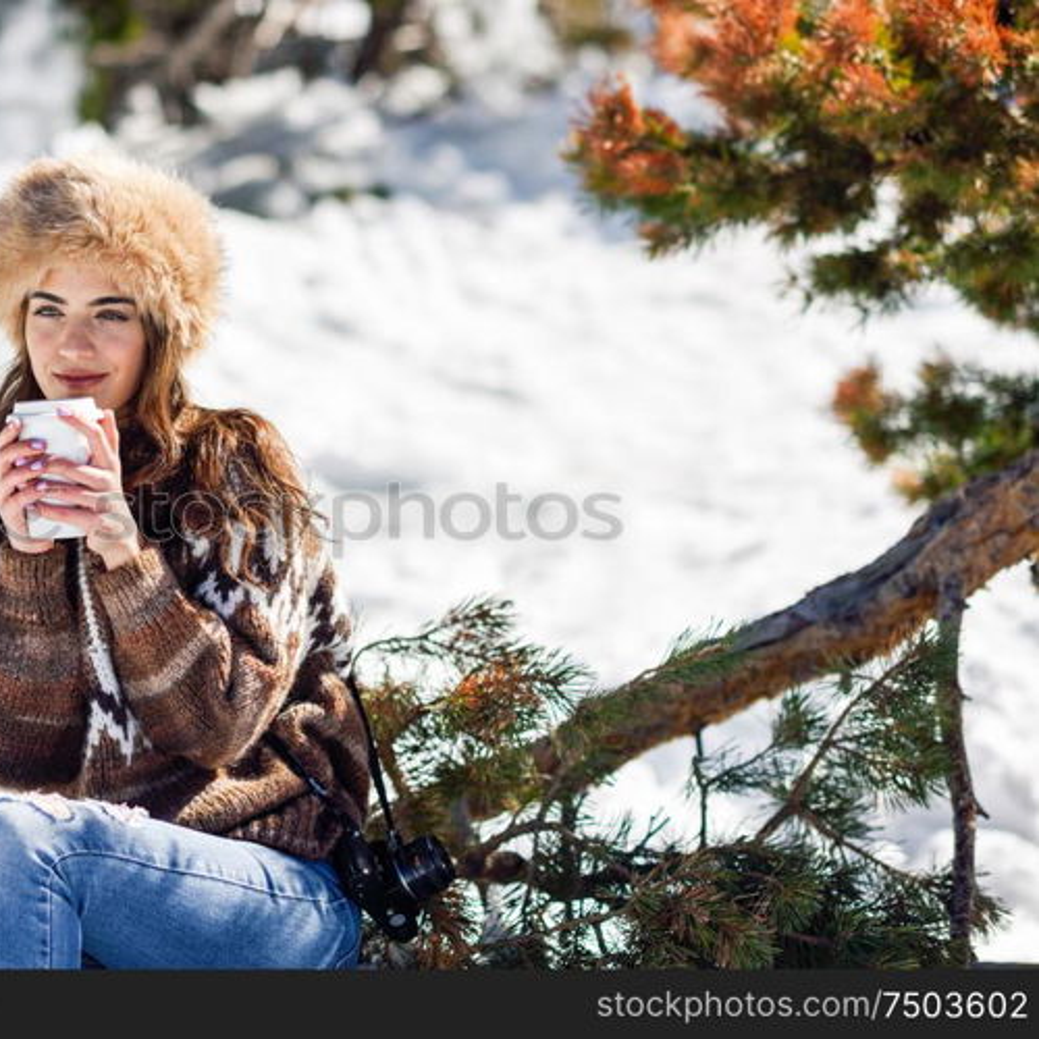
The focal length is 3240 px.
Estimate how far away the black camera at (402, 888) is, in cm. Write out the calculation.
Endpoints: (336, 873), (455, 873)
Real span ≈ 17.3 cm
Span in pixels = 455 - 336 = 119 px
Distance = focal length * real span / span in pixels = 3240 * 17.3 / 119 = 471.0 cm
